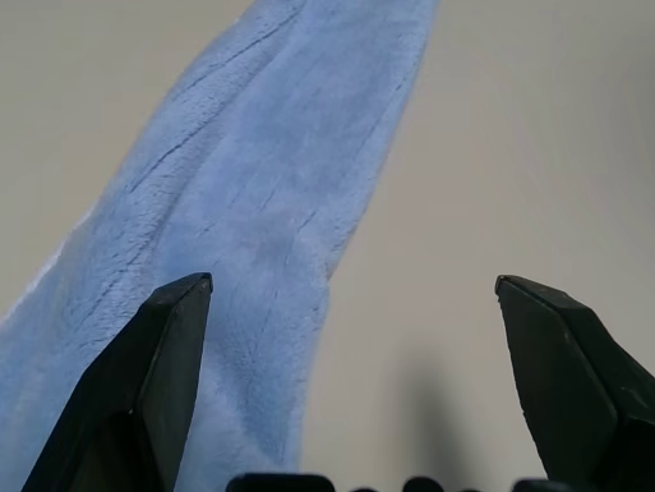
Judging from the image, how far is the spot at pixel 365,95 from the towel at 282,146? Answer in centimetres.
Answer:
5.1
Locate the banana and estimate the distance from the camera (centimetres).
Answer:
not visible
